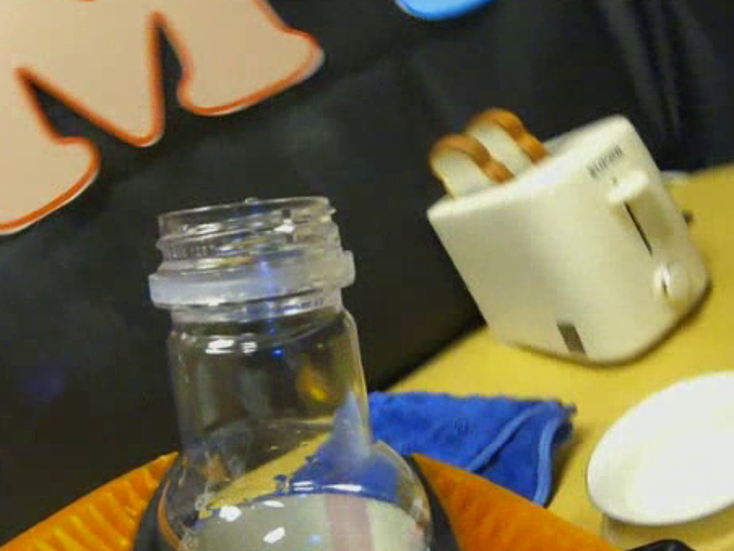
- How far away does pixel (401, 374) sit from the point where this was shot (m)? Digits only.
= 0.500
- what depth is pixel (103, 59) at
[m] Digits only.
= 0.348
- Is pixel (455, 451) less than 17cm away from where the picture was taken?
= no
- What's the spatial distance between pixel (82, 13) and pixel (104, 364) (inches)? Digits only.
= 13.4
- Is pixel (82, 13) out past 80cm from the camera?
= no
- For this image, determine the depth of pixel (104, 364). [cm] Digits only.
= 38.8
